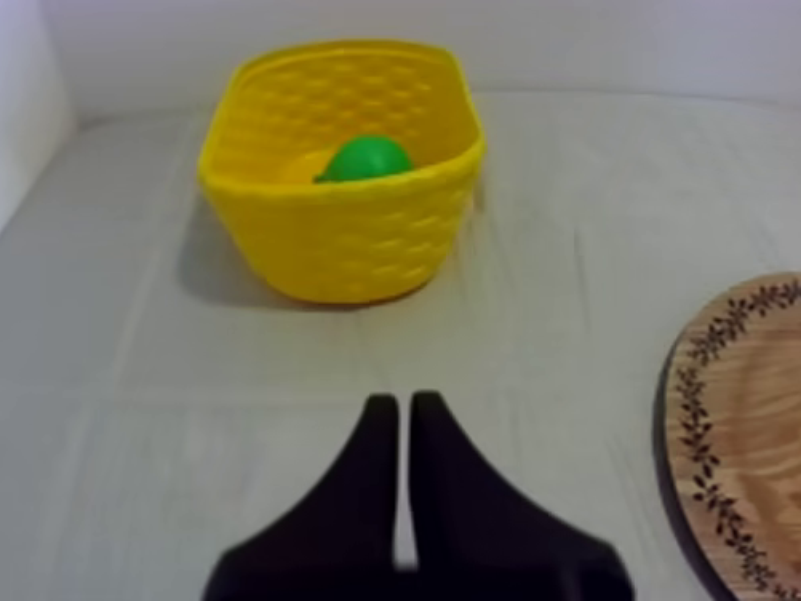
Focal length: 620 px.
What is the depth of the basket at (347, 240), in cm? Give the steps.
True size: about 18.2 cm
Opposite edges: (199, 171), (477, 171)
Apparent size = 477 - 199 = 278 px
Depth = focal length * true size / apparent size = 620 * 18.2 / 278 = 40.6 cm
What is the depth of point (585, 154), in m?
0.58
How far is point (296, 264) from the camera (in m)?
0.42
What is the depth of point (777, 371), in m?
0.38
